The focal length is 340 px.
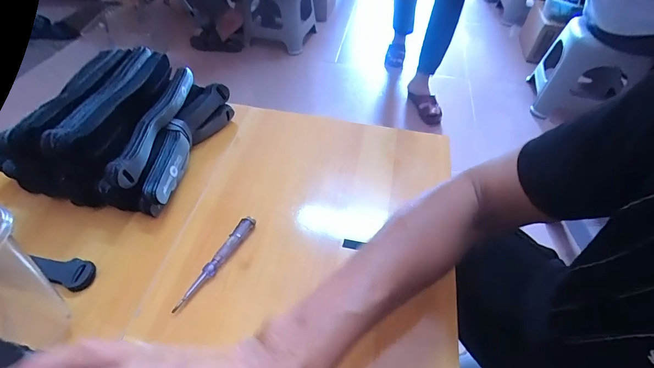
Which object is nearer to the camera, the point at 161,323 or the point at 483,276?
the point at 161,323

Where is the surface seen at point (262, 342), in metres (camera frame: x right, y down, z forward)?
(-0.038, 0.093, 0.202)

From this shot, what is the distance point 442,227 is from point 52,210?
1.394 feet

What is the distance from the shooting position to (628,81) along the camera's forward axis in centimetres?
129.8

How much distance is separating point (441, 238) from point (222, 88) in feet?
1.150

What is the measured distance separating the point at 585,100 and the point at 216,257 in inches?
61.49

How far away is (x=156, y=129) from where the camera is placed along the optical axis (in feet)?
1.323

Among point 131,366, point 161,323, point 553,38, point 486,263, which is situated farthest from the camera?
point 553,38

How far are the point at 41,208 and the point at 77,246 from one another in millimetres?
75

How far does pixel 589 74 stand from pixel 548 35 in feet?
1.080

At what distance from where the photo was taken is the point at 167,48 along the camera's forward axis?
1.683 meters

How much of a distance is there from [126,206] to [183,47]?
1.538 m

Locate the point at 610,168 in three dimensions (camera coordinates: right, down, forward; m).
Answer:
(0.179, -0.010, 0.217)

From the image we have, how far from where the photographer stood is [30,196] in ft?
1.328

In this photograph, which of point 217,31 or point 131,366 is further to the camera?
point 217,31

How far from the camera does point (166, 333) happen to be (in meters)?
0.306

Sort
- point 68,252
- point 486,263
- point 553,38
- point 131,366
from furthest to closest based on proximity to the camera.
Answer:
point 553,38 → point 486,263 → point 68,252 → point 131,366

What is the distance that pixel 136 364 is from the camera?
171 millimetres

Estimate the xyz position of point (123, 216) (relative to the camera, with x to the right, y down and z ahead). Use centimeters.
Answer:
(-23.0, 3.6, 38.9)

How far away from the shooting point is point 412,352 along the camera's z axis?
0.539 metres

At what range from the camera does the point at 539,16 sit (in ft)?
6.518

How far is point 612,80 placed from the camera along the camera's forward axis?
1.308 m

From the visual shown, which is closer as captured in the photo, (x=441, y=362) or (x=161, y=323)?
(x=161, y=323)
